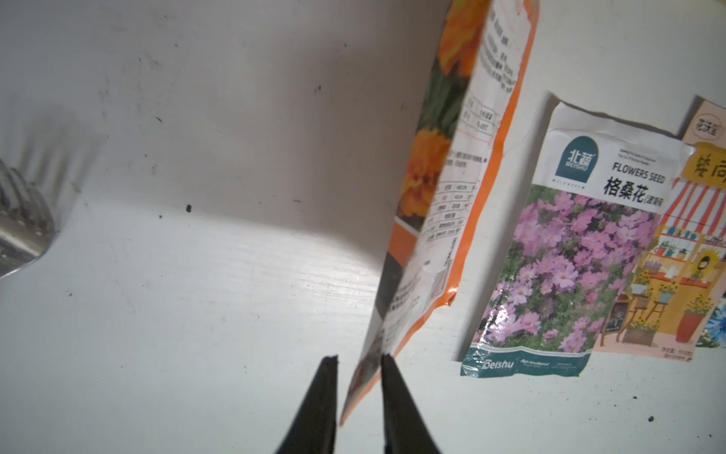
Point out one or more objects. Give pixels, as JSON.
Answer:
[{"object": "fork", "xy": [19, 228]}]

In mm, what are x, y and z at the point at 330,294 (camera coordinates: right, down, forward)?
(-17, 40, 151)

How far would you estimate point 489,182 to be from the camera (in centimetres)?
14.4

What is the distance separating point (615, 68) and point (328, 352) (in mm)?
221

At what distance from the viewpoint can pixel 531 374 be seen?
7.63 inches

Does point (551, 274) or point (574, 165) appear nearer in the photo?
point (574, 165)

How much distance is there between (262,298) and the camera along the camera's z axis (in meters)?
0.145

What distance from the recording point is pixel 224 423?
16.7cm

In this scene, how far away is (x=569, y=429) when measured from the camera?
22.7 centimetres

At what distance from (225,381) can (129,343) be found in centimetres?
5.6

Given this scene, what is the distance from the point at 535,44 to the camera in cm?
12.6

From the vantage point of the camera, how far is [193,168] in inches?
4.78

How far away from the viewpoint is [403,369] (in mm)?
176

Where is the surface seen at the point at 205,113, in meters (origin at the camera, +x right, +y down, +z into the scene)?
(-0.070, -0.046, 0.116)

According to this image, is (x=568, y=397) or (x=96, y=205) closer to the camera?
(x=96, y=205)

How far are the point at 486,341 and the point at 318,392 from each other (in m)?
0.145

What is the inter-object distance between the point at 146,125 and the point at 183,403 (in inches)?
6.00

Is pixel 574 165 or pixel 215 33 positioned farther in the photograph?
pixel 574 165
